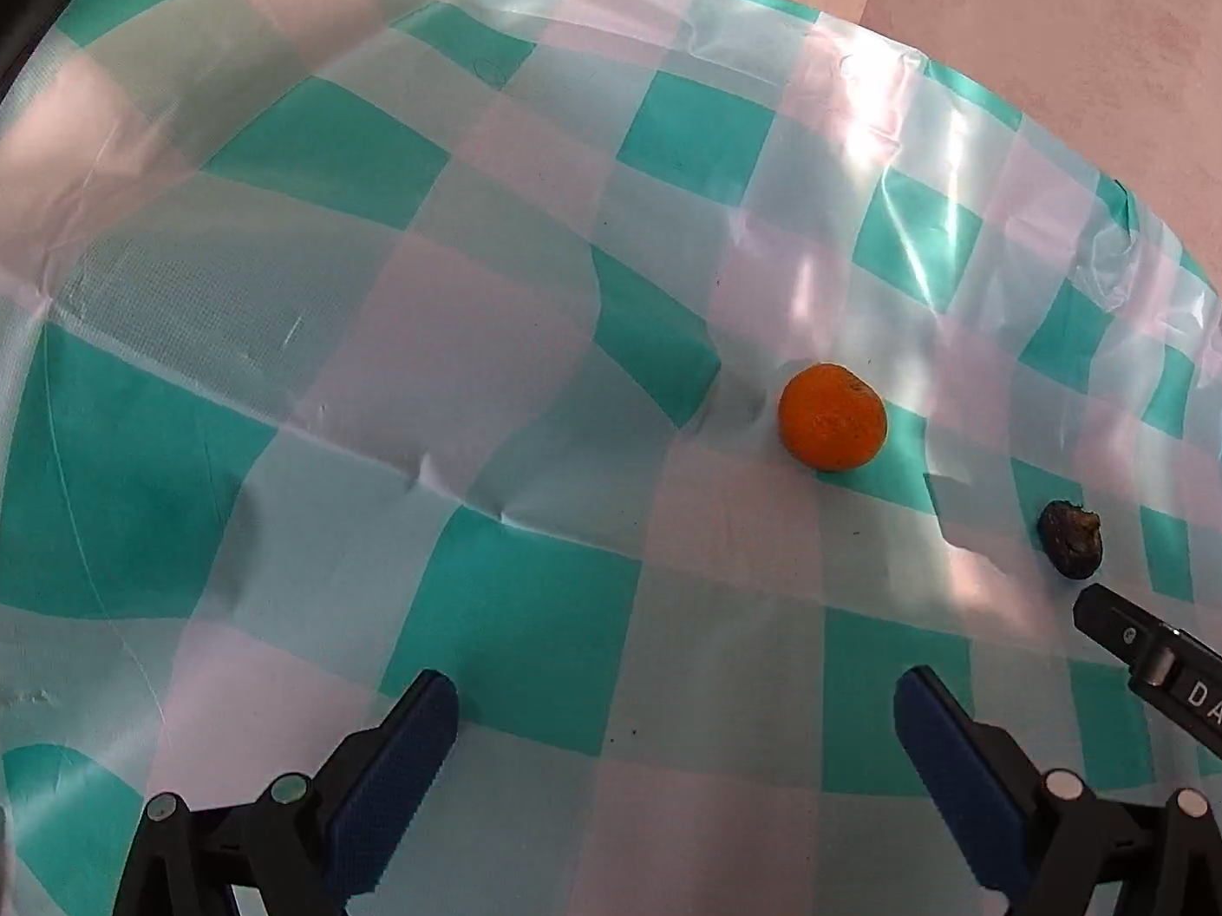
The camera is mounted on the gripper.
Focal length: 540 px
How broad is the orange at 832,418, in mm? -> 41 millimetres
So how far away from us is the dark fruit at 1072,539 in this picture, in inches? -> 7.5 inches
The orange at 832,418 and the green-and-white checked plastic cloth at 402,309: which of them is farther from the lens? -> the orange
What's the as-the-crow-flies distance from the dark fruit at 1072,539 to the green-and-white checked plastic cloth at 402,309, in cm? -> 25.5 centimetres
